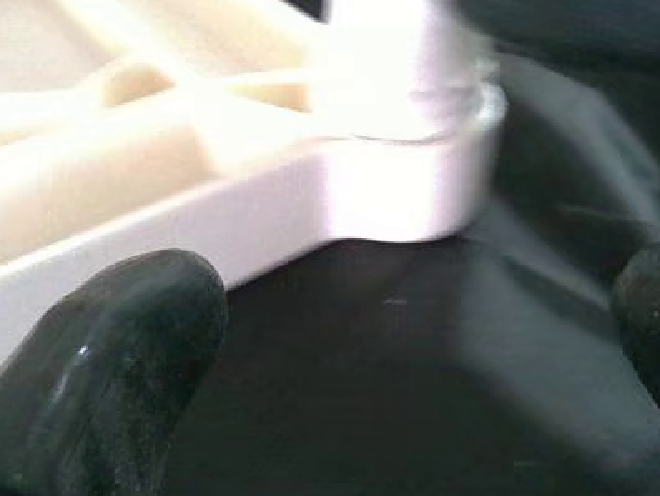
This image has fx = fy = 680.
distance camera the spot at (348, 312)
~190 mm
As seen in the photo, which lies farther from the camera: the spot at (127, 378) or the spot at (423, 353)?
the spot at (423, 353)
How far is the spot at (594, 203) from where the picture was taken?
~217 mm
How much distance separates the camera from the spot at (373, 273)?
~201 mm
